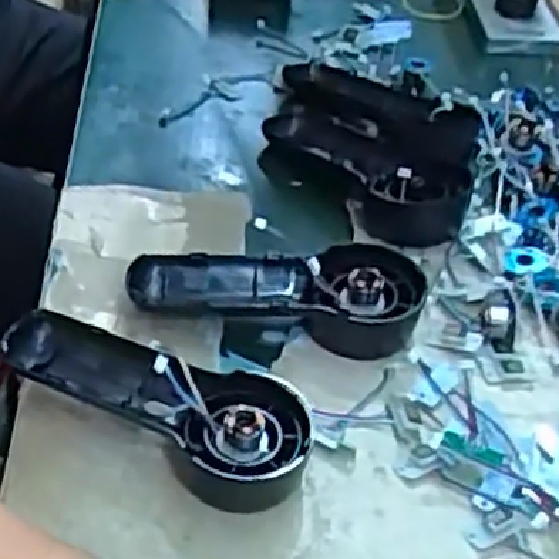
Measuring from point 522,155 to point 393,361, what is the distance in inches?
7.96

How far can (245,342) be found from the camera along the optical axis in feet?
1.623

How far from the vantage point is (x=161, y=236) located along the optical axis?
554mm

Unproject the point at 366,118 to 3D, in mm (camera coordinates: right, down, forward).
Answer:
(54, -102, 632)

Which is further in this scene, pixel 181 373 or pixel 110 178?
pixel 110 178

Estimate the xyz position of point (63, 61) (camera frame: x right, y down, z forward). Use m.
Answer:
(-0.262, -0.259, 1.131)

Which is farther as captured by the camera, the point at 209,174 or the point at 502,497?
the point at 209,174

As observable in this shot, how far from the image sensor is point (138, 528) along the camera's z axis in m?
0.389

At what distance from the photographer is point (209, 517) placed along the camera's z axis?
0.405 m

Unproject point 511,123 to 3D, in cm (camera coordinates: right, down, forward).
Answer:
(14.6, -9.7, 63.8)

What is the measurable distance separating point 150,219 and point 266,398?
0.177 metres

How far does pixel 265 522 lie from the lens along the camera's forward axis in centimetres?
40.6

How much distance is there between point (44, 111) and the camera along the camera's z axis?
3.664 ft

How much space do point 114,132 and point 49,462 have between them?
0.298m

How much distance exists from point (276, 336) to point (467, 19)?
0.445 m

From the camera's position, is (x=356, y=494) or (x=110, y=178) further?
(x=110, y=178)

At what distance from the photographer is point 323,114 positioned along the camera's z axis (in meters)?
0.633

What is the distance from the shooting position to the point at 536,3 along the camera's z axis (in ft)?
2.587

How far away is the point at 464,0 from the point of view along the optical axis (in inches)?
32.56

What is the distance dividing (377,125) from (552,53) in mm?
210

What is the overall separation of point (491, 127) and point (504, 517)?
30.2 centimetres
